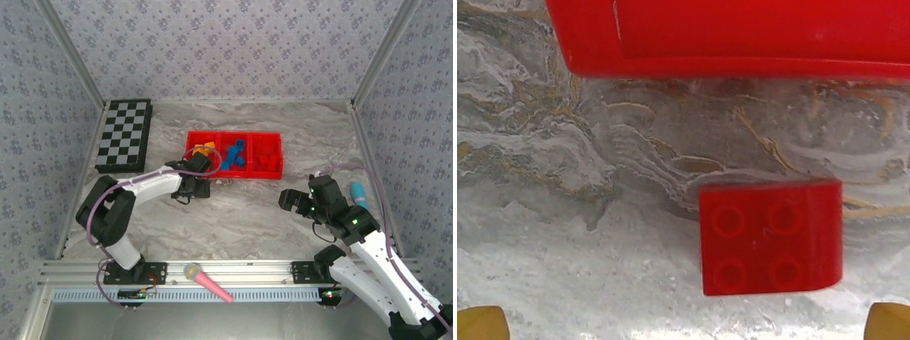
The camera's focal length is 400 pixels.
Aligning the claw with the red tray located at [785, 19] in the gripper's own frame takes 0.9 inches right and 2.6 inches up.
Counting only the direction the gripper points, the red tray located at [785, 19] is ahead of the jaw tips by 1.1 inches.
